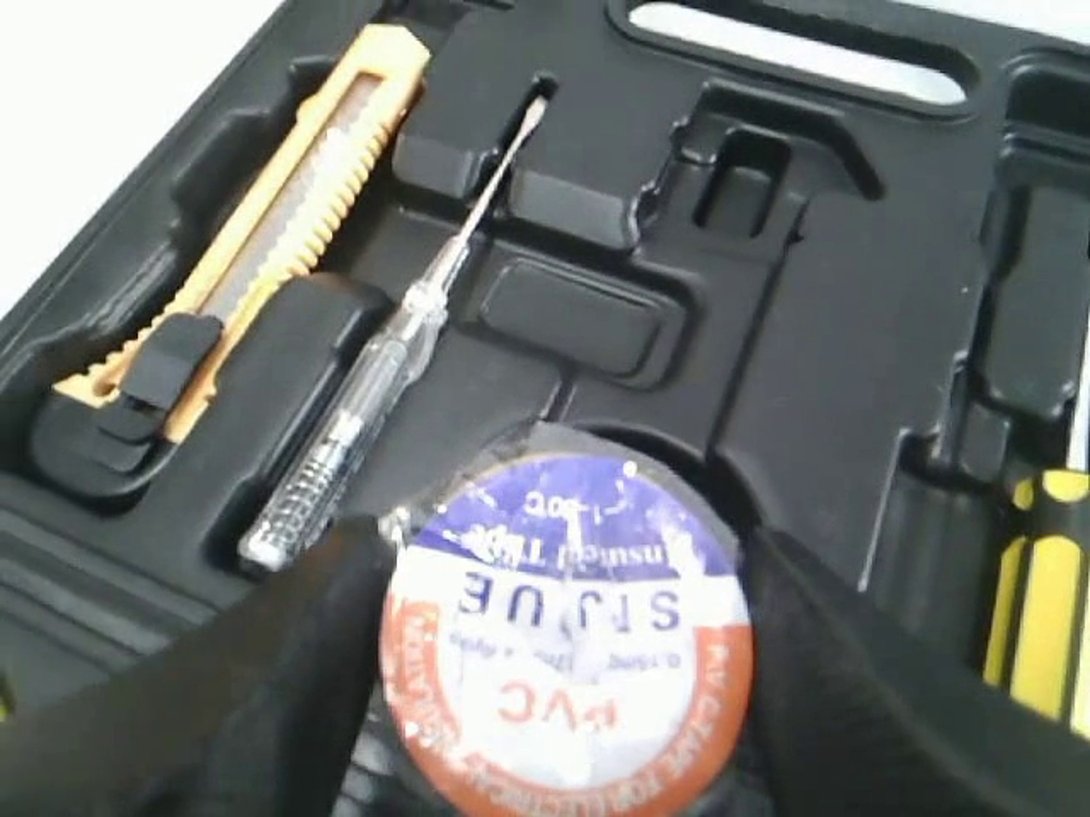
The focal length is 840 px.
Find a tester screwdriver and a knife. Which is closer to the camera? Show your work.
Tester screwdriver: pixel (377, 392), depth ~ 17.9 cm
Knife: pixel (258, 239), depth ~ 21.0 cm
Depths: 17.9 < 21.0
Closer to the camera: tester screwdriver
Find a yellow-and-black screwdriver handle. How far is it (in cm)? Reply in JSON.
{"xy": [1039, 581], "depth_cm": 15.9}
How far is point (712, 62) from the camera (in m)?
0.225
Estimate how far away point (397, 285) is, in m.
0.209
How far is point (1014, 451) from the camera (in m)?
0.179
